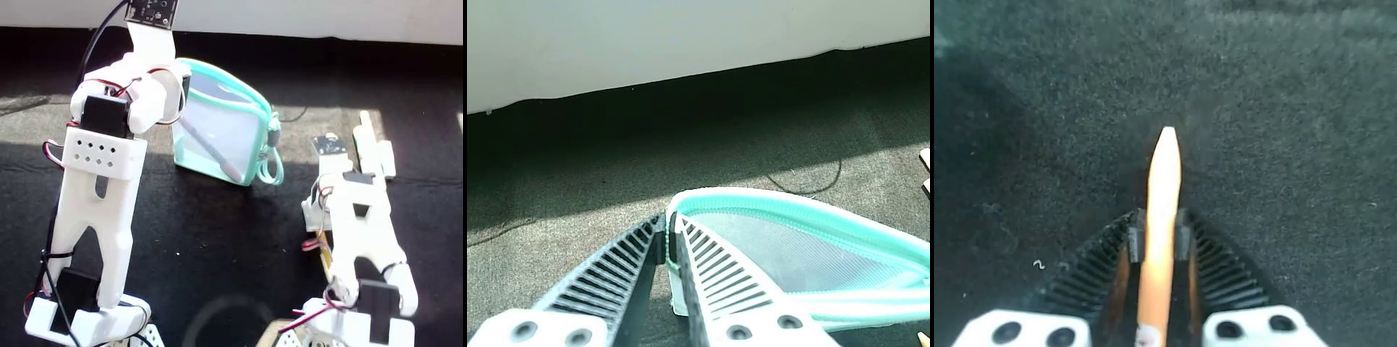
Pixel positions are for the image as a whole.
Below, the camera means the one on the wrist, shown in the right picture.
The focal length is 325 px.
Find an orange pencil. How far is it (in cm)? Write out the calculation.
Pixel: (1162, 194)
Opposite edges: (1145, 236), (1174, 238)
Apparent size = √((1174 - 1145)² + (238 - 236)²) = 29 px
Physical size ≈ 1.2 cm
Depth = focal length · physical size / apparent size = 325 · 1.2 / 29 = 13.4 cm
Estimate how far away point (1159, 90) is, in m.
0.132
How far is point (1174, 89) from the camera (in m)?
0.132
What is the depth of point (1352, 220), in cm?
14.6
